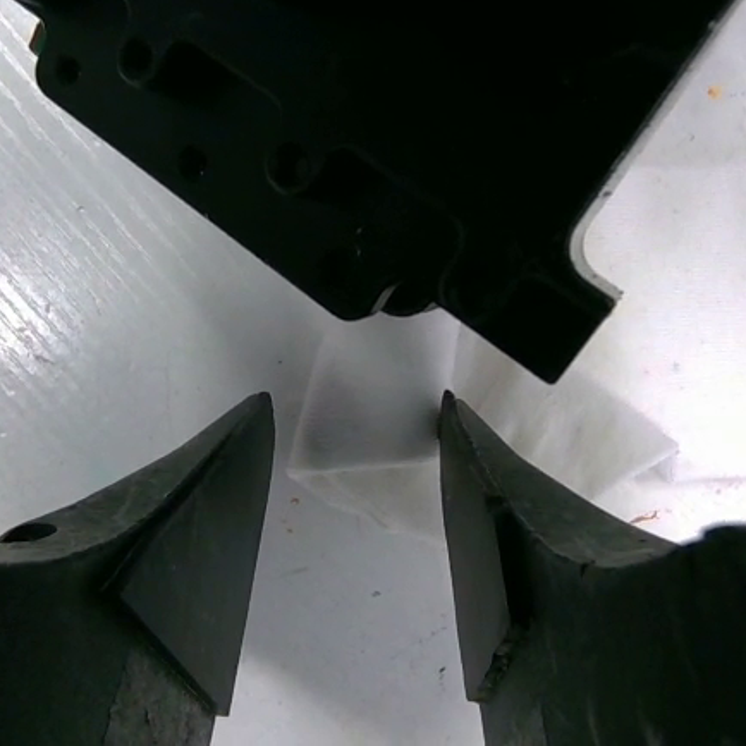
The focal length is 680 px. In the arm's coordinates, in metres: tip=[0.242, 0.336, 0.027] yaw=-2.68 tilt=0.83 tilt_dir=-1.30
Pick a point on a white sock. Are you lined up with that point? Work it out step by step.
White sock: at (368, 434)
Where the gripper would land if lowered vertically: (342, 400)
Gap right in the image ≈ 0.007 m
Gap up in the image ≈ -0.008 m
Image right, in the arm's axes = (cos(yaw), sin(yaw)) = (cos(-2.68), sin(-2.68)) = (-0.895, -0.445)
Image up, in the arm's axes = (-sin(yaw), cos(yaw)) = (0.445, -0.895)
Move = gap right · image right + gap up · image up = 0.007 · (-0.895, -0.445) + (-0.008) · (0.445, -0.895) = (-0.010, 0.004) m
New position = tip + move = (0.242, 0.336) + (-0.010, 0.004) = (0.232, 0.340) m
Length of the move = √((-0.010)² + 0.004²) = 0.011 m
Lined up (within 0.02 m)? 0.011 < 0.02, so yes
